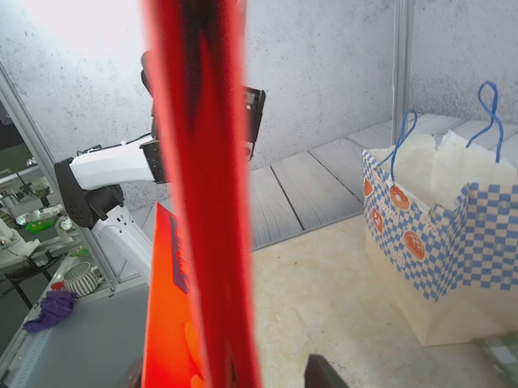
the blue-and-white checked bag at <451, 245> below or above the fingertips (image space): above
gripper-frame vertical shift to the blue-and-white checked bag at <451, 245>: 13.3 cm down
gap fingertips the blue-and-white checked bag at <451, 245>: 44.8 cm
